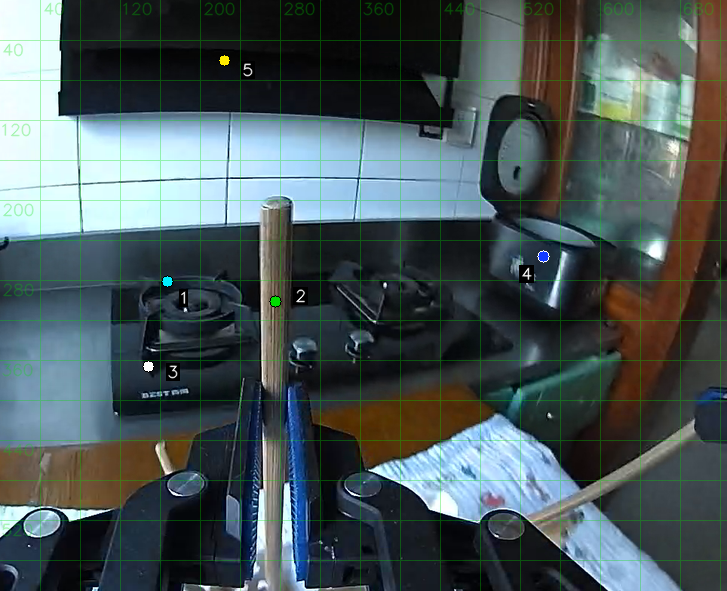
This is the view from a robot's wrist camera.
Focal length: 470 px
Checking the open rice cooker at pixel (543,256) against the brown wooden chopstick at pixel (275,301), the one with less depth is the brown wooden chopstick.
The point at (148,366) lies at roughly 0.692 metres from the camera.
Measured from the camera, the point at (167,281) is 0.854 metres away.
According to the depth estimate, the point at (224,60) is 0.818 metres from the camera.
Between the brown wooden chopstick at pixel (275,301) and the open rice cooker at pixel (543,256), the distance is 1.003 metres.
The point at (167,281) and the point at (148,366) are 0.220 metres apart.
